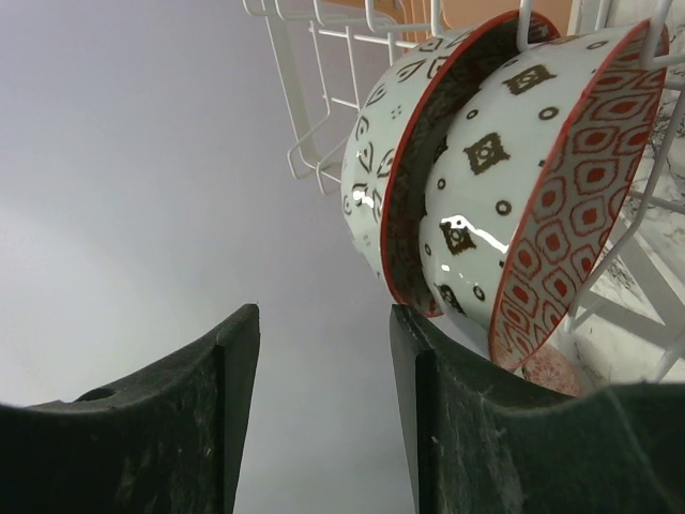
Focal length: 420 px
Prompt: Need the farther of point (223, 334) and point (164, 490) from the camera.
Response: Point (223, 334).

Prompt: Point (437, 270) and point (269, 170): which one is nearer to the camera?
Response: Point (437, 270).

Prompt: Quick one: depth of point (97, 313), in inches?
Response: Around 27.8 inches.

Prompt: Need depth of point (435, 444) from the camera. Use inches.
Response: Around 3.4 inches.

